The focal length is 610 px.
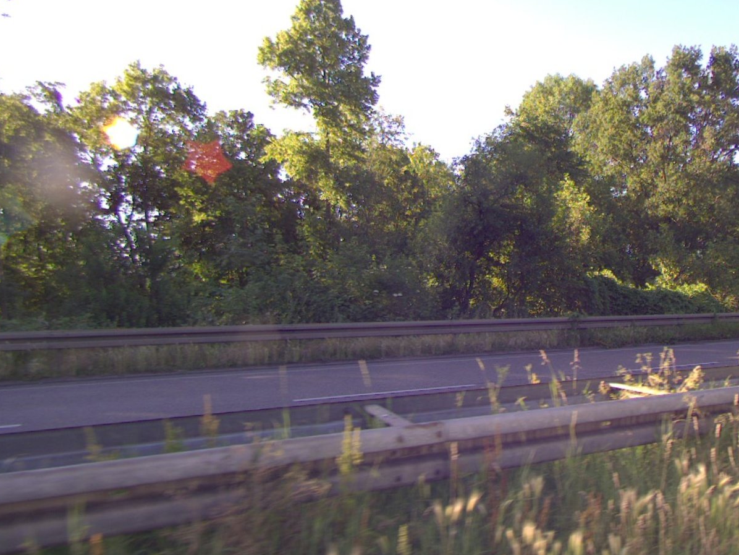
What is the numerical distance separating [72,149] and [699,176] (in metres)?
45.6

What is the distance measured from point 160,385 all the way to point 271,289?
238 inches

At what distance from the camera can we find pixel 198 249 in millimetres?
42502

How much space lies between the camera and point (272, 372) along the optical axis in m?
11.0

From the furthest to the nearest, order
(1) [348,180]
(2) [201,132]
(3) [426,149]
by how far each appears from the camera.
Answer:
(3) [426,149] > (2) [201,132] > (1) [348,180]

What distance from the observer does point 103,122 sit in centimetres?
4754

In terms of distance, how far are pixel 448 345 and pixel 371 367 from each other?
3242 millimetres

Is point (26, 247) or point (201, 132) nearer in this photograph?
point (201, 132)

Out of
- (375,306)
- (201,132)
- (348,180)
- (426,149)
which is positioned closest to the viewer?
(375,306)

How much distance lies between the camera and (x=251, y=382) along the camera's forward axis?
10009 millimetres

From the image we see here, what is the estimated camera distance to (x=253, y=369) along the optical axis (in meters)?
11.6

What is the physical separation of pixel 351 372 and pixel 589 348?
21.4ft

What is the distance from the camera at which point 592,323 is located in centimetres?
1657

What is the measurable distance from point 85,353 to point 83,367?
332 millimetres

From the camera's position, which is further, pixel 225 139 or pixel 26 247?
pixel 26 247

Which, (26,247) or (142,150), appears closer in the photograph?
(142,150)

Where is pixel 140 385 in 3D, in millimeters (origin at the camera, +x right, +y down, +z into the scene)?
(-3429, 1584, 9969)

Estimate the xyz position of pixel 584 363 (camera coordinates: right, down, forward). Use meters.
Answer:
(4.15, 1.60, 11.30)

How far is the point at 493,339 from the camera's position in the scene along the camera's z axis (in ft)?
48.3

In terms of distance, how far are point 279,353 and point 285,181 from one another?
106ft

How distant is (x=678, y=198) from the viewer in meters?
34.6

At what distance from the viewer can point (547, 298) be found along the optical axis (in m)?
20.5

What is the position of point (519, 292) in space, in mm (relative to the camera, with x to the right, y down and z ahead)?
(5067, 503, 19995)
